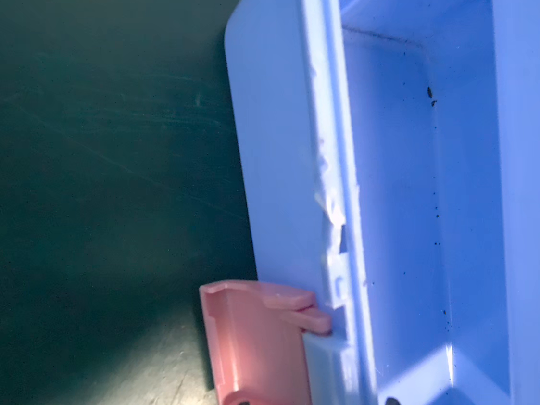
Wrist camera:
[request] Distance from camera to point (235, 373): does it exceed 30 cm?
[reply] No.
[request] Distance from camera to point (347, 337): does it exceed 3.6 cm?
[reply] Yes.
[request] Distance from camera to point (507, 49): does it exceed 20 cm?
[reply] No.
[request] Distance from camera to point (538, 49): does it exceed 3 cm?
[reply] Yes.
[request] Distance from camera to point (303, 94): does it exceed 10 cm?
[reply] No.
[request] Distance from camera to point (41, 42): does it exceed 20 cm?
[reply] No.
